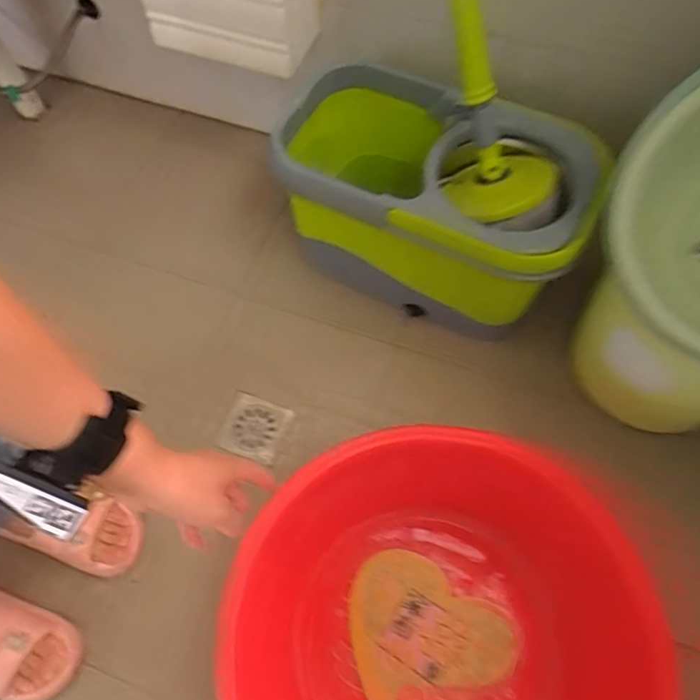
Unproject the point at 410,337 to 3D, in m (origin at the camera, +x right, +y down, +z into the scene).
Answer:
(0.099, -0.020, 0.939)

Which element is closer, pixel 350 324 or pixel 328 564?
pixel 328 564

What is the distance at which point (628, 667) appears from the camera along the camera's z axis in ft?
2.094

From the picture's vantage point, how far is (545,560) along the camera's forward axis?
2.377ft

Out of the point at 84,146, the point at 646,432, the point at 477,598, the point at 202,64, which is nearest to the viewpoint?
the point at 477,598

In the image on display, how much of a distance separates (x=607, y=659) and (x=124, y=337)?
0.806 m

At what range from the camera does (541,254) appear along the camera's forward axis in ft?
2.324

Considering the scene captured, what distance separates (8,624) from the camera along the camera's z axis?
67.1 cm

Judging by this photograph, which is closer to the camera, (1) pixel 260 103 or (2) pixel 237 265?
(1) pixel 260 103

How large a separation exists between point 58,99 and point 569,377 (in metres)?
1.170

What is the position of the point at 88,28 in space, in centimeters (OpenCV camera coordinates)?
(-50.3, -61.5, 109.0)

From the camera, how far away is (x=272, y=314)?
95.4cm

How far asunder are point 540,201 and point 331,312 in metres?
0.374

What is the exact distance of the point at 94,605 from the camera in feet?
2.378

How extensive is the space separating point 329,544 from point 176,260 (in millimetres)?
846

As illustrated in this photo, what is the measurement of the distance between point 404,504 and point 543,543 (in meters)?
0.187

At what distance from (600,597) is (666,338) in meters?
0.319

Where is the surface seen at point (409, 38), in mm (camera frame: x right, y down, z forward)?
(91, -482, 902)

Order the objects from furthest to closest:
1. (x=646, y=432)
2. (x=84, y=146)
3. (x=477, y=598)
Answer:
1. (x=84, y=146)
2. (x=646, y=432)
3. (x=477, y=598)

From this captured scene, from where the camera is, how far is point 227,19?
838 mm

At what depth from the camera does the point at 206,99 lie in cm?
112.4

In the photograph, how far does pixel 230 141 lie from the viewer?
1186 millimetres

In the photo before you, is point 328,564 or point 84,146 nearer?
point 328,564
